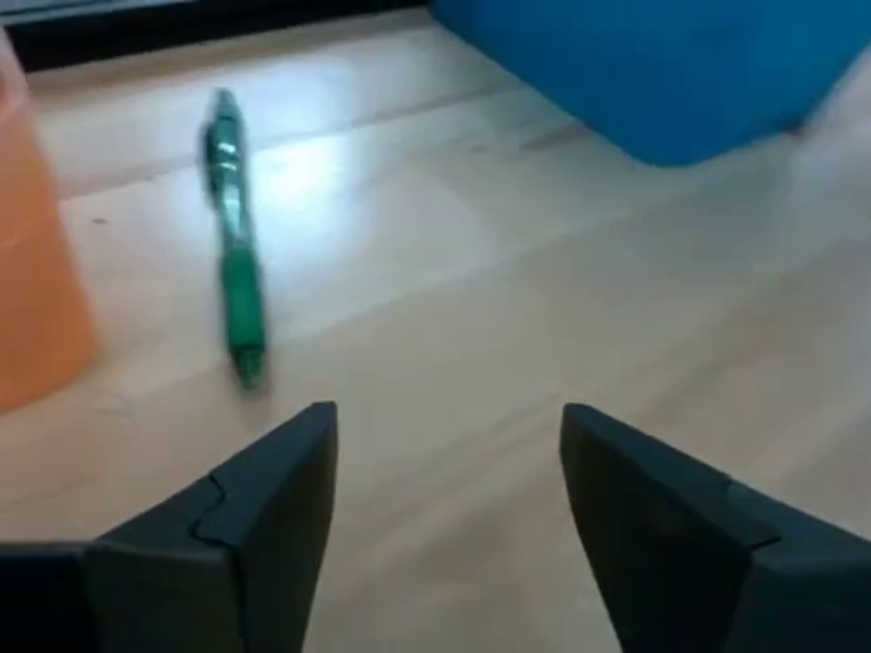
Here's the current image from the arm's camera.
Operator: Which side should I shove the green pen at x=224, y=138 from, right or left, so it slides out of the frame across the more distant side edge?
Robot: Left
Operator: Which side of the green pen at x=224, y=138 do I nudge, left or right, so it ends up farther from the middle of the image?
Robot: Right
Operator: For a person standing where the camera is and facing the same way, which hand, right or left, is nearer to the teal bin at x=686, y=75?
Robot: Right
Operator: To get the teal bin at x=686, y=75 more centred, should the arm rotate the camera a bit left?
Robot: No
